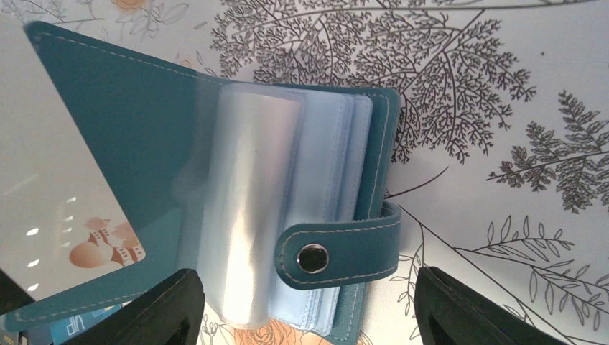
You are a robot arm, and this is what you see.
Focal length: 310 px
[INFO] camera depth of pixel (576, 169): 9.4 cm
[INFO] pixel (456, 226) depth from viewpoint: 10.9 cm
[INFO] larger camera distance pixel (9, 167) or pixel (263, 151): Pixel (263, 151)
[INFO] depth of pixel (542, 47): 9.7 cm
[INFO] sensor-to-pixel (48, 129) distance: 9.2 cm
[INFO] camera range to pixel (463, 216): 10.8 cm
